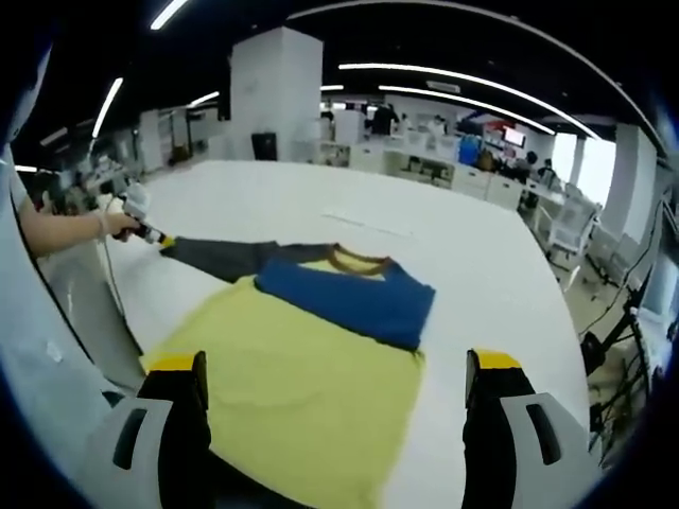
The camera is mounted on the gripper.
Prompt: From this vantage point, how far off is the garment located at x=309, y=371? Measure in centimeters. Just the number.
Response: 26

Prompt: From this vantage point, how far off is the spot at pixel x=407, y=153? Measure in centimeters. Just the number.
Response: 217

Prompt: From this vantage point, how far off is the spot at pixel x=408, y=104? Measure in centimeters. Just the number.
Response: 632

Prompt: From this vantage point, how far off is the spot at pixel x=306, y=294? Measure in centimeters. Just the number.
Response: 38

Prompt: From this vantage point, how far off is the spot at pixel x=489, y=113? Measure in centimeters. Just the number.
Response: 532

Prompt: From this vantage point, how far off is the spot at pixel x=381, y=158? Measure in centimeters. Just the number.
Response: 228

